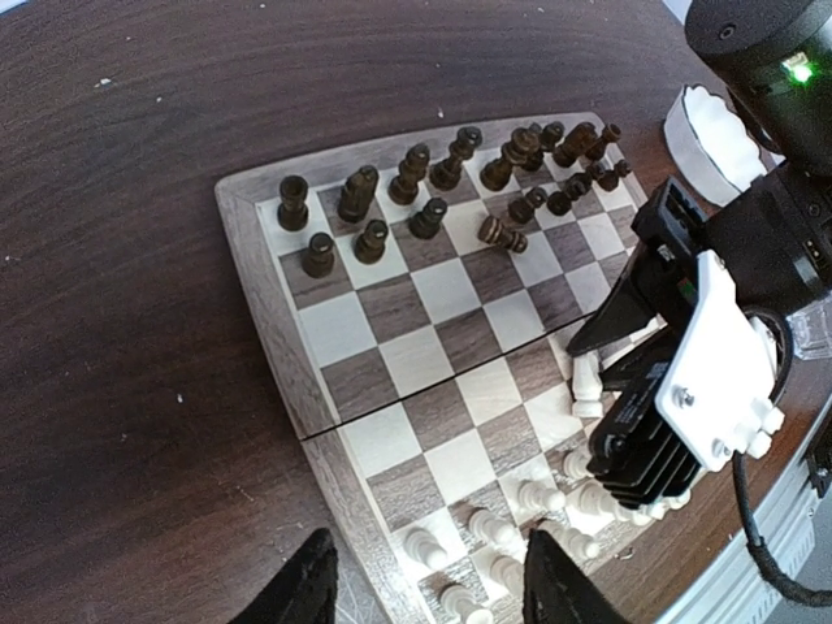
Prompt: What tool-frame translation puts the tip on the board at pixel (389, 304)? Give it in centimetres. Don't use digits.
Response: left two centimetres / up one centimetre / forward fourteen centimetres

